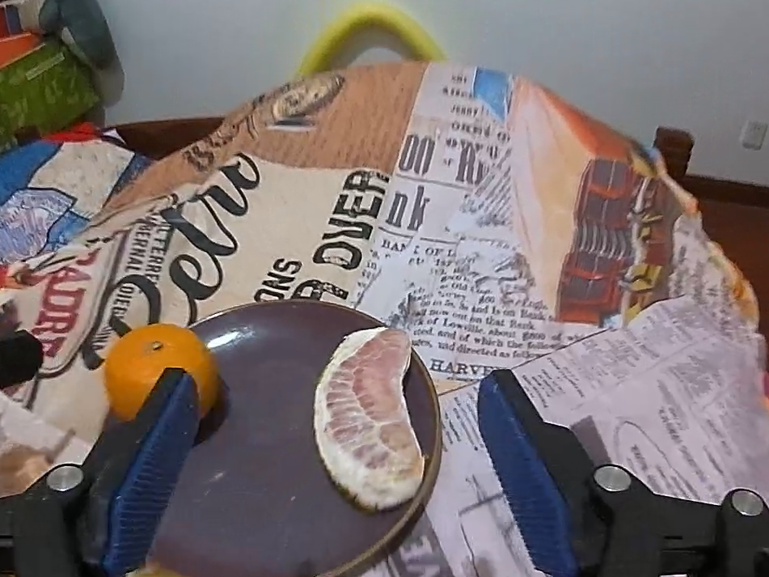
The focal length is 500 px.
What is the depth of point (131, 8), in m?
1.389
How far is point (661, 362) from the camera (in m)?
0.273
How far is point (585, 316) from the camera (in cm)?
32.2
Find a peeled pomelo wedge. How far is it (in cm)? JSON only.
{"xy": [369, 451], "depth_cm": 22.5}
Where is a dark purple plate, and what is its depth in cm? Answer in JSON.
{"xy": [257, 520], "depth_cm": 22.4}
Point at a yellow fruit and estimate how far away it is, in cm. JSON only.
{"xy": [145, 353], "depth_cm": 25.5}
